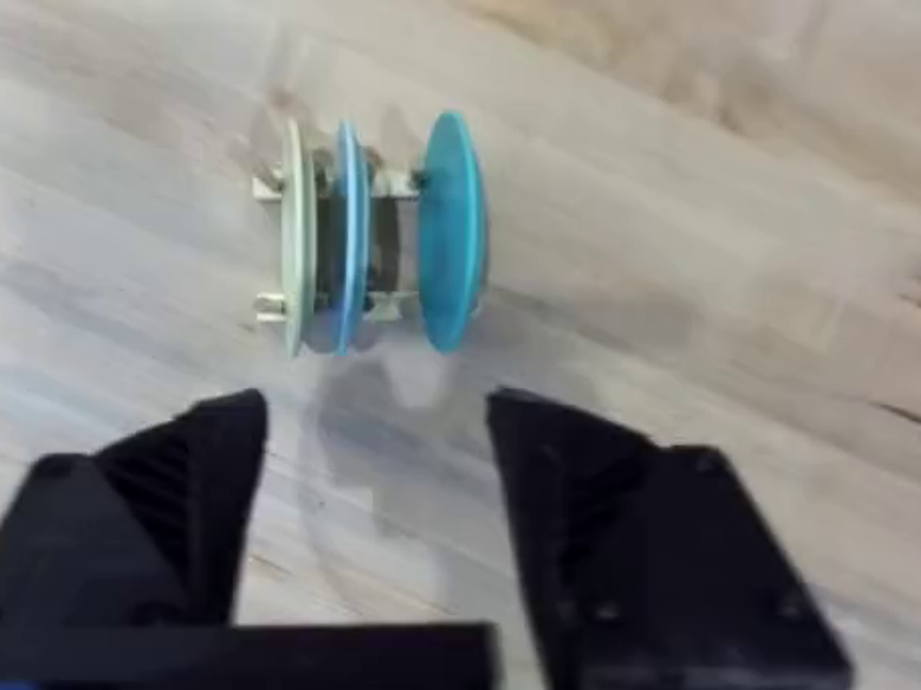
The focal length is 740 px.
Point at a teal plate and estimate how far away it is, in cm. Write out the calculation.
Location: (452, 229)
Endpoints: (452, 112), (452, 349)
Apparent span = 349 − 112 = 237 px
Physical span ≈ 10.6 cm
Distance from the camera = focal length × physical span / apparent span = 740 × 10.6 / 237 = 33.1 cm
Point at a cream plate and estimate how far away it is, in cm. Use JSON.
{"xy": [296, 235], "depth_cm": 31.9}
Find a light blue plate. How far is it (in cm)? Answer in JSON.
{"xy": [355, 235], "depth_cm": 29.9}
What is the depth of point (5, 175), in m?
0.428
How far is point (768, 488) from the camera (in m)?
0.431
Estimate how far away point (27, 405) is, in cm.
43.9
